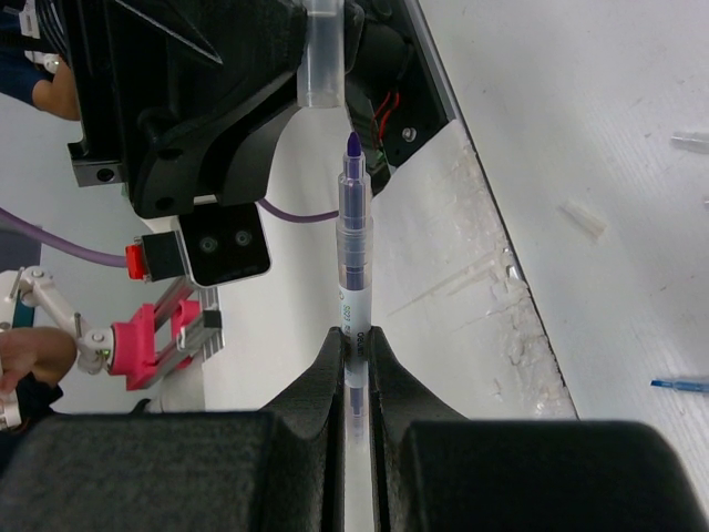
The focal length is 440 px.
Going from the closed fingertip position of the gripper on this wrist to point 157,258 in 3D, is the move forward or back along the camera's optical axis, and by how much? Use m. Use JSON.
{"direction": "forward", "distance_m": 0.062}

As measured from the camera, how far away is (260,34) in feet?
0.281

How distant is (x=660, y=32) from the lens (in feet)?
0.859

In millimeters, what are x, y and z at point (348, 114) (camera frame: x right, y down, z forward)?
(-17, -179, 492)

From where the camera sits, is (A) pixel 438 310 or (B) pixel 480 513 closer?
(B) pixel 480 513

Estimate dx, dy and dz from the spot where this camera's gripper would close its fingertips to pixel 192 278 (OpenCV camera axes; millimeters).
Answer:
(-80, -15, 58)

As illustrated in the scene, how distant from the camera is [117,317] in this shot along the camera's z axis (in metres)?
2.051

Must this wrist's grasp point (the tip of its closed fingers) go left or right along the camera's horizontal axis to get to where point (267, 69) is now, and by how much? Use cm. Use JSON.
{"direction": "left", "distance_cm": 1.8}

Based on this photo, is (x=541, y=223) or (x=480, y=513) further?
(x=541, y=223)

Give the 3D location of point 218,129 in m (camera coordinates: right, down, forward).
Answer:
(-0.042, -0.041, 0.125)

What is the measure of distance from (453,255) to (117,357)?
2.581 feet

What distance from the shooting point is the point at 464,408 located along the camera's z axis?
1.113ft

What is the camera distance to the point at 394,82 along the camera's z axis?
414 millimetres

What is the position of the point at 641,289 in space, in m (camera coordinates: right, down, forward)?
(0.167, 0.010, 0.258)

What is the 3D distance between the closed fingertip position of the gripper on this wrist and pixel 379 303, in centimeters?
27.7

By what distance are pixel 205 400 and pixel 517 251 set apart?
600 millimetres

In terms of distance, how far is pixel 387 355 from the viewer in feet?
0.370

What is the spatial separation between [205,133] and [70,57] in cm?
5.6

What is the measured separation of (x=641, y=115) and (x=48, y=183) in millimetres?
2435

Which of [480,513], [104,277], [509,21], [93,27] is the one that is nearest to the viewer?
[480,513]

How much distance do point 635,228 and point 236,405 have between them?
1.844 ft

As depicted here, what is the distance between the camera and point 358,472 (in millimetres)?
421

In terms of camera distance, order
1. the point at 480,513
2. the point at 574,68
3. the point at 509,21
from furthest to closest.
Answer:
the point at 509,21 > the point at 574,68 > the point at 480,513

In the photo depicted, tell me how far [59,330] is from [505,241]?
88.7 cm

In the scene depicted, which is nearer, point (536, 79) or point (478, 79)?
point (536, 79)

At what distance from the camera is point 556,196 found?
0.994ft

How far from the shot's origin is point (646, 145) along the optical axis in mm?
262
